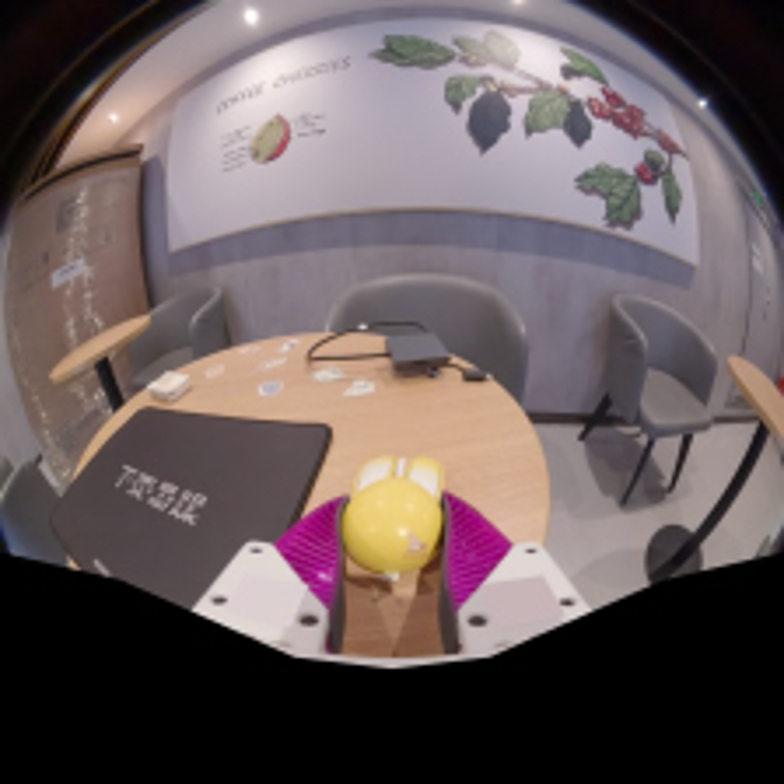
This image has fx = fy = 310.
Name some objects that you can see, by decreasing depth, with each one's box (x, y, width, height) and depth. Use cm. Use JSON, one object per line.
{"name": "gray chair", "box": [130, 287, 98, 105], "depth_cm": 111.9}
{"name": "gray chair", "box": [326, 273, 202, 129], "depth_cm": 105.1}
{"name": "small white box", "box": [147, 371, 42, 31], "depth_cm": 34.0}
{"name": "black laptop", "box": [52, 410, 280, 199], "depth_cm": 19.1}

